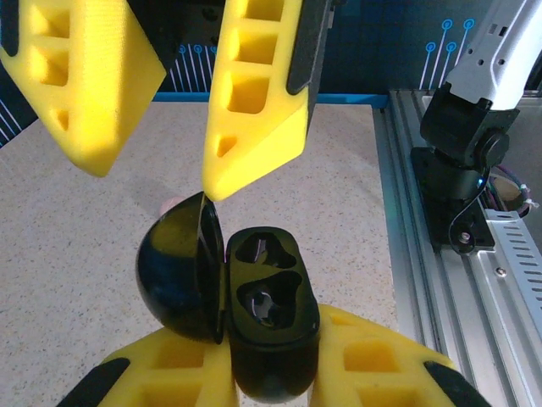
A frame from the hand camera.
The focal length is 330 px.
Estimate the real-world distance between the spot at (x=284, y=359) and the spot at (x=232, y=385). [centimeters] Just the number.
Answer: 1.1
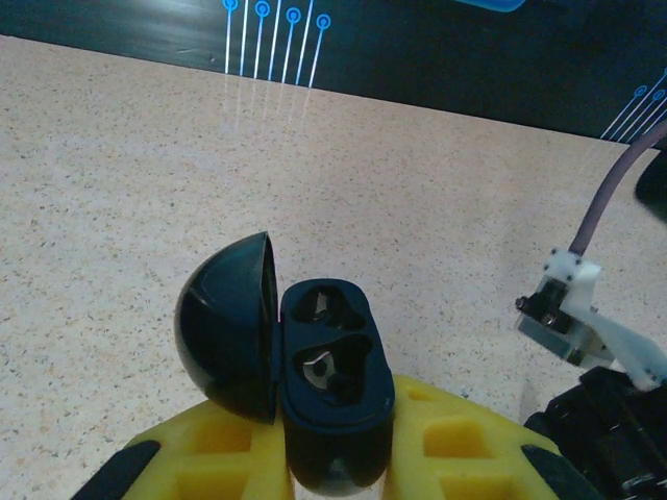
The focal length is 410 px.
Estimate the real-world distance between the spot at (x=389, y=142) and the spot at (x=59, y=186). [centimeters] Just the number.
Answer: 35.8
